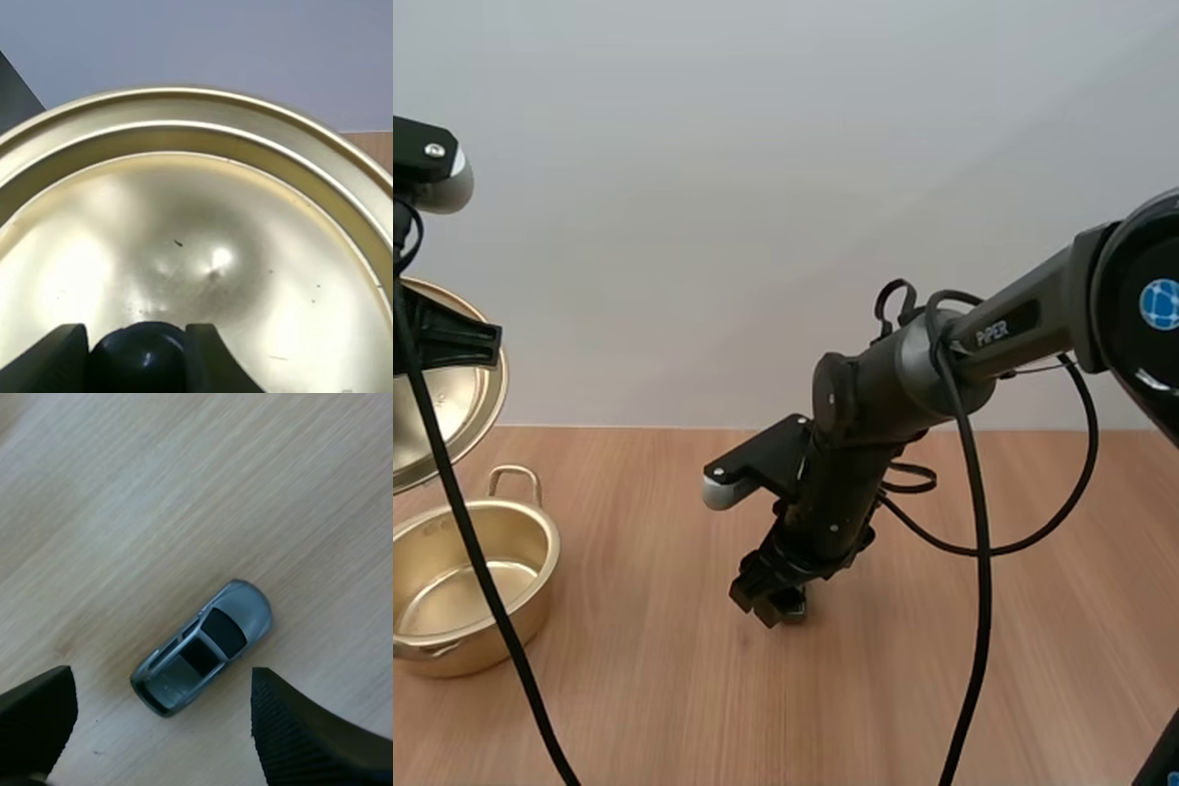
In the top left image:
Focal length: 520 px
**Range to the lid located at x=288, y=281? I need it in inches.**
about 5.7 in

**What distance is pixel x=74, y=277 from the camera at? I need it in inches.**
about 5.9 in

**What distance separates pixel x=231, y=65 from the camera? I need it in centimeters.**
about 50.5 cm

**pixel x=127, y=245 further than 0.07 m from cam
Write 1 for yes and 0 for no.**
1

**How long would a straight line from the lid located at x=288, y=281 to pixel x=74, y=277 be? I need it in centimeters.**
about 6.2 cm

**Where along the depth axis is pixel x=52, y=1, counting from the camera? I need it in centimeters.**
about 49.0 cm

